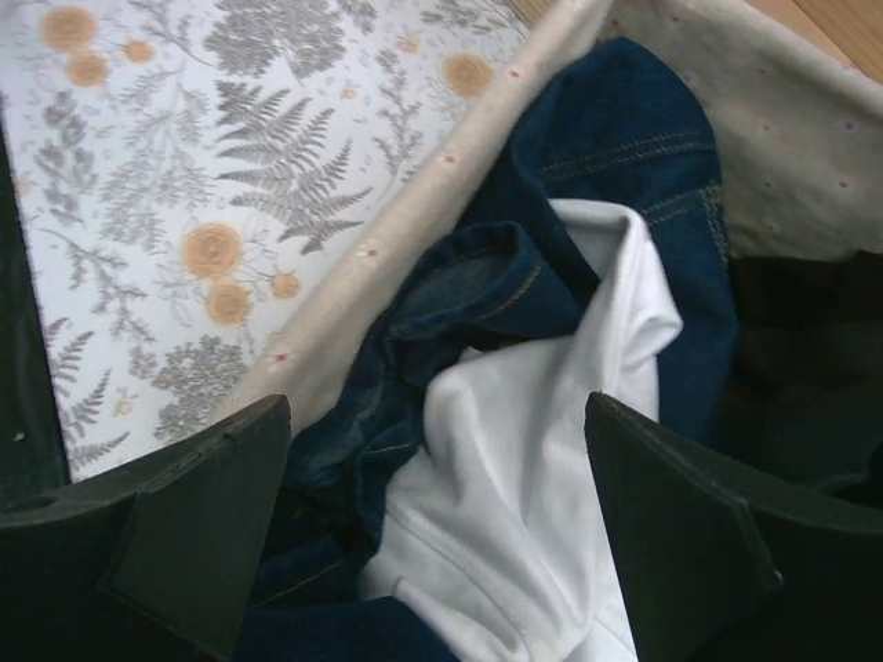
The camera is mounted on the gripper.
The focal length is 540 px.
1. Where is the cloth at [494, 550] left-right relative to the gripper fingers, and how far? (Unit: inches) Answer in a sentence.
Compared with the fingertips, the cloth at [494, 550] sits off to the side by 0.9 in right.
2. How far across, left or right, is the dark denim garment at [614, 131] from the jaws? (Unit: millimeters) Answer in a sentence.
The side-to-side move that centers the gripper on the dark denim garment at [614, 131] is 87 mm right.
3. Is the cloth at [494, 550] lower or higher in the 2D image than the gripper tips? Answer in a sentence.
In the 2D image, the cloth at [494, 550] appears lower than the gripper tips.
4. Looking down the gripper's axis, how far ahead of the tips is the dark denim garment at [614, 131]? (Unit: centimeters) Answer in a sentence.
Along where the gripper points, the separation between its tips and the dark denim garment at [614, 131] is 17.0 cm.
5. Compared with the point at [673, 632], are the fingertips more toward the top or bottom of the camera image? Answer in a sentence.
The fingertips are closer to the top edge than the point at [673, 632].
